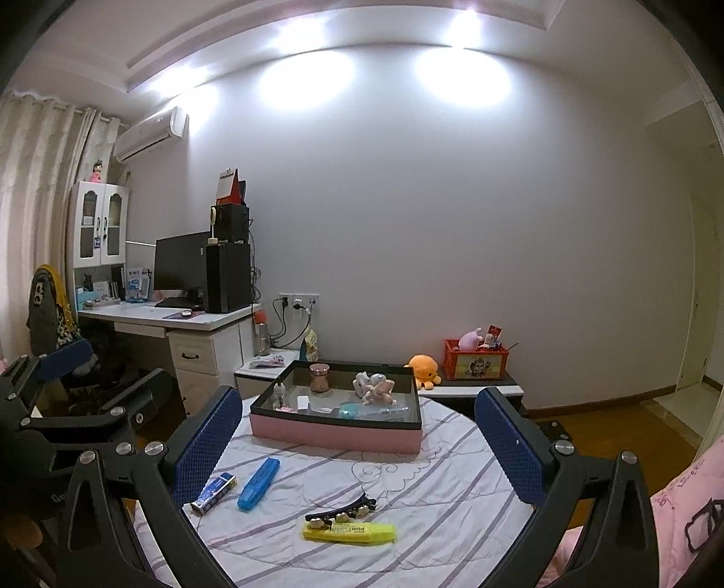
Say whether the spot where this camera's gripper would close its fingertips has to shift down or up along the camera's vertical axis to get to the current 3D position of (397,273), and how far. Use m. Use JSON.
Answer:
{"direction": "up", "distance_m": 0.235}

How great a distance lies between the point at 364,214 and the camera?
146.3 centimetres

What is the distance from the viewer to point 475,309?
1466mm

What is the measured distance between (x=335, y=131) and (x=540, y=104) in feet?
4.583

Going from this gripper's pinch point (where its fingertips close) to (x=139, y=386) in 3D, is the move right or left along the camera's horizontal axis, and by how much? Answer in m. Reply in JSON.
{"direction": "left", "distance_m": 0.109}

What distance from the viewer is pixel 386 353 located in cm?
157.9

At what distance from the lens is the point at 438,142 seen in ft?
4.373

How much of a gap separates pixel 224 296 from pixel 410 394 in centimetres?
111.0

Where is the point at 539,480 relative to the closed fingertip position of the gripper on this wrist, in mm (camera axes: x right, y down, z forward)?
(52, 13, -73)

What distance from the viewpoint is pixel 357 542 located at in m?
0.221

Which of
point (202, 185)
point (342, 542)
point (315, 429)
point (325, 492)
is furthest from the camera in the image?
point (202, 185)

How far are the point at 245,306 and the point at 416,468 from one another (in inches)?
54.47

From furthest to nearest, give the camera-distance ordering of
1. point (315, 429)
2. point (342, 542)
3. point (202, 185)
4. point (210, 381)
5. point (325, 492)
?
1. point (202, 185)
2. point (210, 381)
3. point (315, 429)
4. point (325, 492)
5. point (342, 542)

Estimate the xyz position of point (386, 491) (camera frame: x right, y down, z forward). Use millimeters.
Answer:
(39, 234, 303)

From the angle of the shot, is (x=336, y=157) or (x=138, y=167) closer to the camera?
(x=336, y=157)

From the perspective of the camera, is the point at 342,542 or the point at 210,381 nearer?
the point at 342,542

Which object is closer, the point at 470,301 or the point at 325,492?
the point at 325,492

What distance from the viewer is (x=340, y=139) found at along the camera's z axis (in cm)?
140.5

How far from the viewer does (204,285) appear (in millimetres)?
1310

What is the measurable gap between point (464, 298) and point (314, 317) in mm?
857

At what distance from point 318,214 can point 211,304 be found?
0.763 metres

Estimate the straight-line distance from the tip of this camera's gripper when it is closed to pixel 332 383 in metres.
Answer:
0.502

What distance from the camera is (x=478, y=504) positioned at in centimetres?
26.0

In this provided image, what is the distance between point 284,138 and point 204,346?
4.214 feet

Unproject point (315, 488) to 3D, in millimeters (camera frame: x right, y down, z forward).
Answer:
(-53, 233, 308)

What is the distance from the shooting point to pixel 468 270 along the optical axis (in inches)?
56.56

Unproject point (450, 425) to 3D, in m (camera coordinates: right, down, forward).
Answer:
(0.167, 0.207, 0.449)
